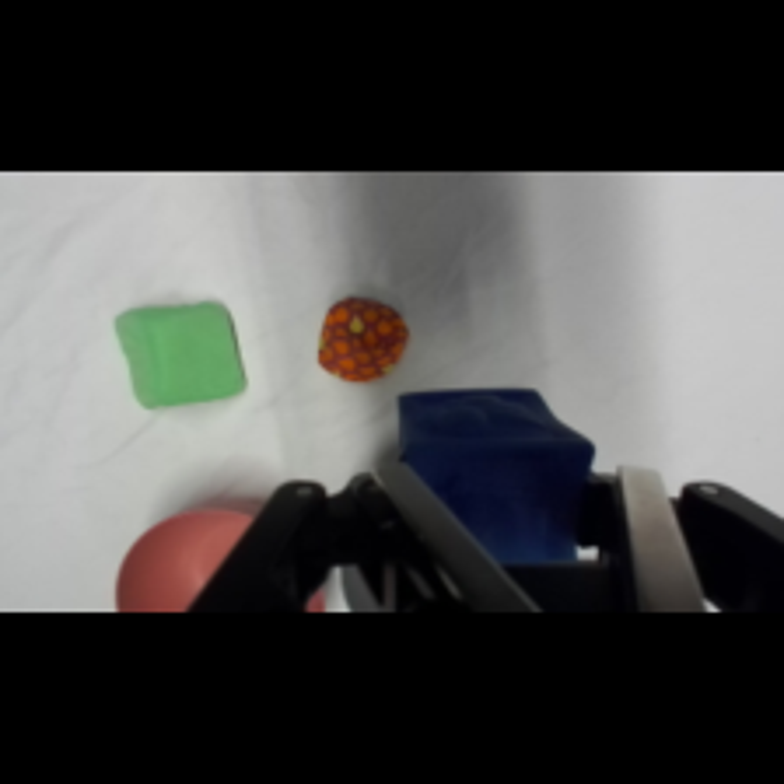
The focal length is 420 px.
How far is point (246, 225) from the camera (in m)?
0.35
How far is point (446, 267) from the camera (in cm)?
35.0
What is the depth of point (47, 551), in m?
0.41
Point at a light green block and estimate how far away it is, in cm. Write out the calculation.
Location: (176, 355)
Edges: (174, 308), (186, 402)
Apparent span = √((186 - 174)² + (402 - 308)²) = 95 px
True span ≈ 7.4 cm
Distance from the camera = focal length · true span / apparent span = 420 · 7.4 / 95 = 32.7 cm
